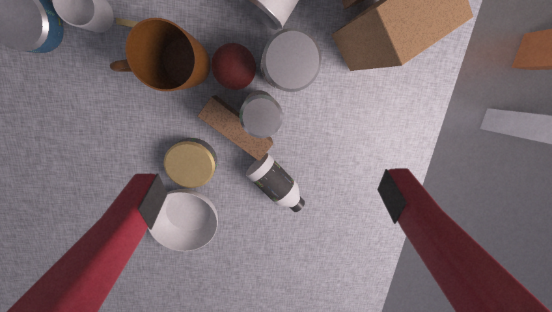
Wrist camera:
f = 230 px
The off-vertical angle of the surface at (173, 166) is 90°.
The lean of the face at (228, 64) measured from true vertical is 82°.
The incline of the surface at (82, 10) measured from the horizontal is 0°.
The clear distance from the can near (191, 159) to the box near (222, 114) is 4 centimeters.
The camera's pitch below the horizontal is 71°.
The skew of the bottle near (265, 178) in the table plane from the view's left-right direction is 48°.
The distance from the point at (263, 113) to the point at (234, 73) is 9 centimeters.
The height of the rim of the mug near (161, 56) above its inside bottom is 10 centimeters.
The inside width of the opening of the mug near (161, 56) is 8 centimeters.
